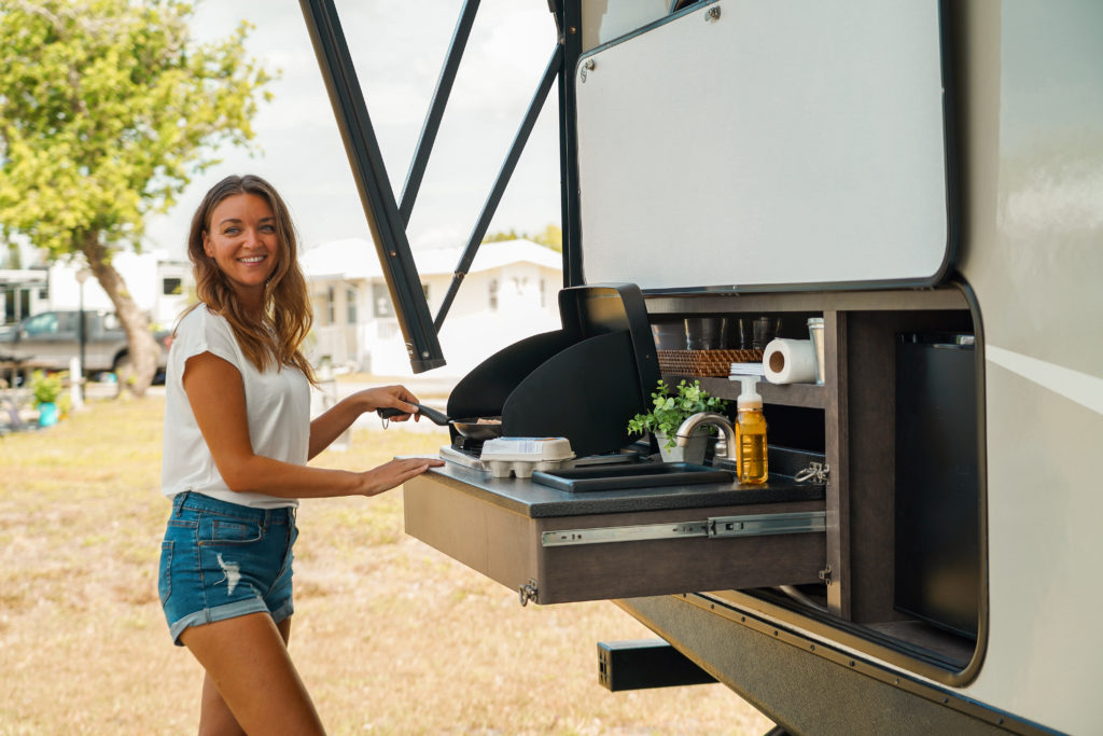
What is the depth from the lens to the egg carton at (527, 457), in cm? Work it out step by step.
Edges: (479, 457), (573, 458)
Real size across the line of sight ≈ 18.8 cm
Apparent size = √((573 − 479)² + (458 − 457)²) = 94 px
Focal length ≈ 1180 px
Depth = focal length × real size ÷ apparent size = 1180 × 18.8 ÷ 94 = 236.0 cm
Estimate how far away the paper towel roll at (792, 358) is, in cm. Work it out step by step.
Edges: (762, 361), (816, 361)
Real size across the line of sight ≈ 10.4 cm
Apparent size = 816 − 762 = 54 px
Depth = focal length × real size ÷ apparent size = 1180 × 10.4 ÷ 54 = 227.3 cm
